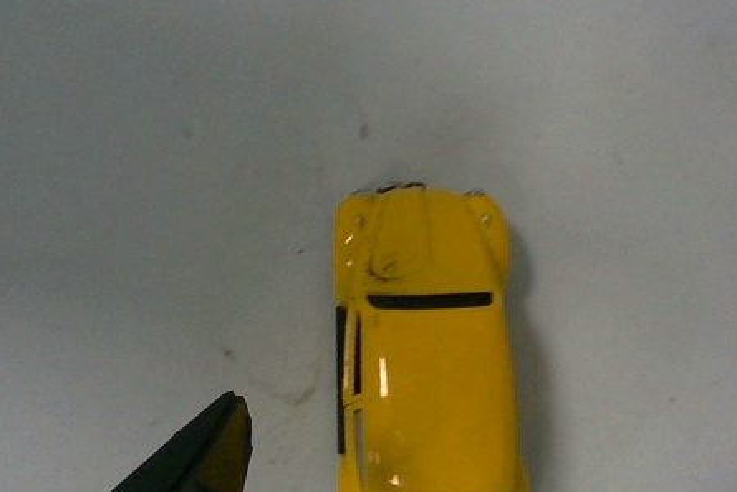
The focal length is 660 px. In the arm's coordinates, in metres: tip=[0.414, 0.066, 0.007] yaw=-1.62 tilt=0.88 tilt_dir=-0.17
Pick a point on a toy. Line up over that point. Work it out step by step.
Toy: at (426, 416)
Where the gripper would land: (438, 423)
Offset right in the picture ≈ -0.003 m
Offset up in the picture ≈ 0.001 m
Picture right, in the arm's axes = (cos(yaw), sin(yaw)) = (cos(-1.62), sin(-1.62)) = (-0.049, -0.999)
Picture up, in the arm's axes = (-sin(yaw), cos(yaw)) = (0.999, -0.049)
Move = offset right × picture right + offset up × picture up = -0.003 × (-0.049, -0.999) + 0.001 × (0.999, -0.049) = (0.001, 0.003) m
Target = tip + move = (0.414, 0.066) + (0.001, 0.003) = (0.415, 0.069) m
Distance to move = √(0.001² + 0.003²) = 0.003 m
Already lined up (within 0.02 m)? 0.003 < 0.02, so yes
